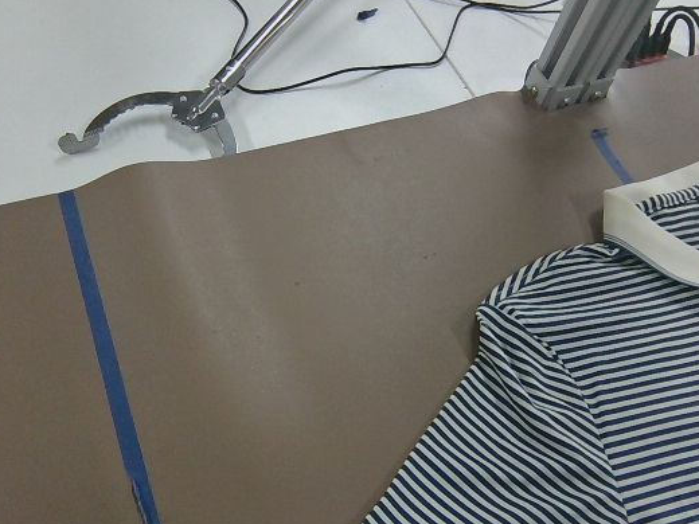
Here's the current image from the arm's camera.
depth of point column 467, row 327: 399 millimetres.
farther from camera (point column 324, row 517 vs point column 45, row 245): Point column 45, row 245.
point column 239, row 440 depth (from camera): 341 millimetres.
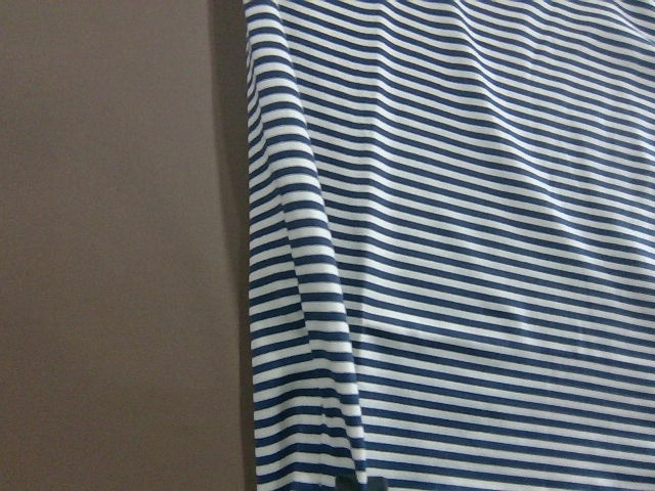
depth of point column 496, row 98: 230 millimetres.
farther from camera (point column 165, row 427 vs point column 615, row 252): Point column 615, row 252.
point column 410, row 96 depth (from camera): 219 millimetres.
